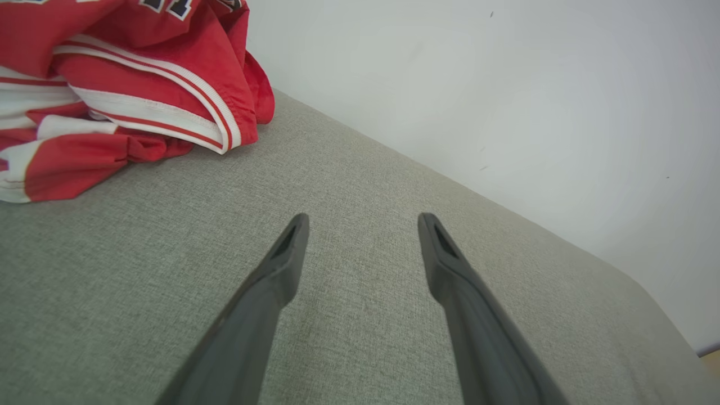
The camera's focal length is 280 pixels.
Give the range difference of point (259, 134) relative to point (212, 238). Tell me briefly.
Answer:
My estimate is 9.7 cm.
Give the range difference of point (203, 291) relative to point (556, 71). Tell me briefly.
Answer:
My estimate is -31.7 cm.
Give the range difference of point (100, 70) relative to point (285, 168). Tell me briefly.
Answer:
My estimate is -9.3 cm.
